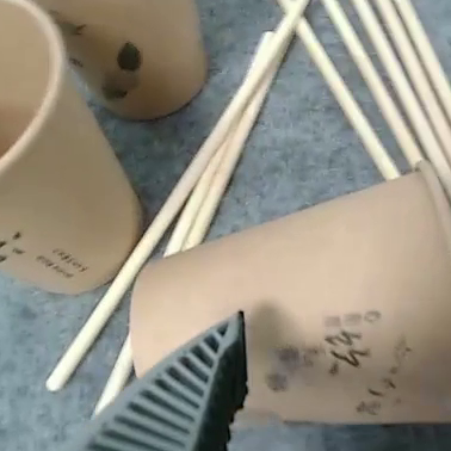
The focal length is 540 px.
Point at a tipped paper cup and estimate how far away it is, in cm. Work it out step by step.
Location: (306, 282)
Endpoints: (268, 222), (341, 422)
Apparent size = √((341 − 268)² + (422 − 222)²) = 213 px
Physical size ≈ 5.5 cm
Distance = focal length × physical size ÷ apparent size = 540 × 5.5 ÷ 213 = 13.9 cm
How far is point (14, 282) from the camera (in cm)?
20.7
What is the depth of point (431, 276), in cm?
11.9
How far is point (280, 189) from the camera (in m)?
0.21
